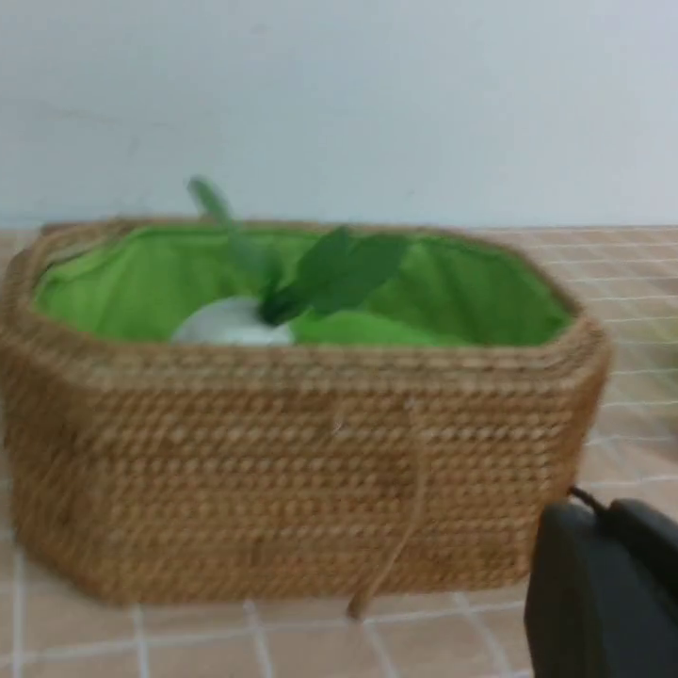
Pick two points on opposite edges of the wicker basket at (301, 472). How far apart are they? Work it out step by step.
Actual span ~ 24.2 cm
Edge pixels: (3, 397), (576, 467)
Span in pixels = sqrt((576 - 3)**2 + (467 - 397)**2) = 577 px
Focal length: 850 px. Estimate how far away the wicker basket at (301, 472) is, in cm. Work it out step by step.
Distance from the camera = focal length * actual span / span in pixels = 850 * 24.2 / 577 = 35.6 cm
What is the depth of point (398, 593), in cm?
37.3
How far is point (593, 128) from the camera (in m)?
0.829
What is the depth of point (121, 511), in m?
0.332
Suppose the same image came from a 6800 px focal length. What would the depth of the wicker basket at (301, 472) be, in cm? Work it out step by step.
Distance from the camera = focal length * actual span / span in pixels = 6800 * 24.2 / 577 = 285.2 cm
